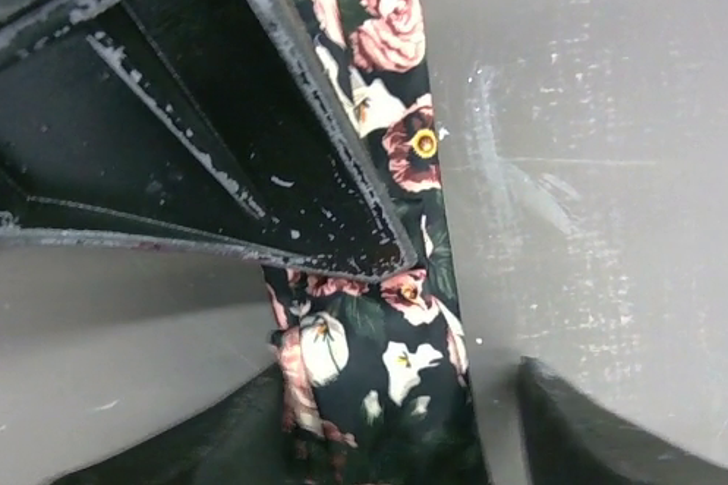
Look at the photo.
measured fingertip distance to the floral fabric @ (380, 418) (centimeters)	2
